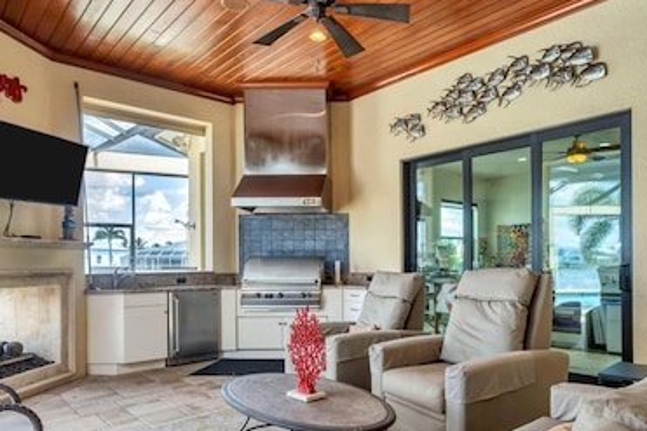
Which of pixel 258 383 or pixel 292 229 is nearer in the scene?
pixel 258 383

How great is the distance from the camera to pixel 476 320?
2.91 metres

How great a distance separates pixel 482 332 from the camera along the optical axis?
285 centimetres

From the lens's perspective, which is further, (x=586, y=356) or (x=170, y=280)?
(x=170, y=280)

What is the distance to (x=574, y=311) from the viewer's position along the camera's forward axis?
12.2 feet

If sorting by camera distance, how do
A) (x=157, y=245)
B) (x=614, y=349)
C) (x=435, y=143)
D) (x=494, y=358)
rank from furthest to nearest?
(x=157, y=245), (x=435, y=143), (x=614, y=349), (x=494, y=358)

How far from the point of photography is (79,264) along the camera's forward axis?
4.92 metres

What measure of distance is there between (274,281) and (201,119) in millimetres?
1953

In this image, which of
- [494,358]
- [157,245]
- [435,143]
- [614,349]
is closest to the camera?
[494,358]

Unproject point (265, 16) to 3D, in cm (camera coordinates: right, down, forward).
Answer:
(-40, -148, 402)

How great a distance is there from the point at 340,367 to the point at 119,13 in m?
3.11

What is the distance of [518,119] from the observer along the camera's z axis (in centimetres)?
402

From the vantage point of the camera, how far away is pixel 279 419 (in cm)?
205

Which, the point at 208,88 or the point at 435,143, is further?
the point at 208,88

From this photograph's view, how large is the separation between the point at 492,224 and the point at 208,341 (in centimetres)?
311

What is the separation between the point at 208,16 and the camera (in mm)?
4113

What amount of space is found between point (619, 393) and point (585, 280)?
300 centimetres

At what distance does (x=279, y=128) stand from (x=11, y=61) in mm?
2299

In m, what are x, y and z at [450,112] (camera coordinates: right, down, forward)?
(1.19, -0.94, 4.60)

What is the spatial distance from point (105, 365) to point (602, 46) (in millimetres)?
4977

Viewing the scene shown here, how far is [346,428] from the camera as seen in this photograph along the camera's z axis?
1907mm

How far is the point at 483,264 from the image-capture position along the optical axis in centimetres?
442

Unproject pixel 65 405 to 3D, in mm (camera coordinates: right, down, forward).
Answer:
(-1873, 1419, 3879)
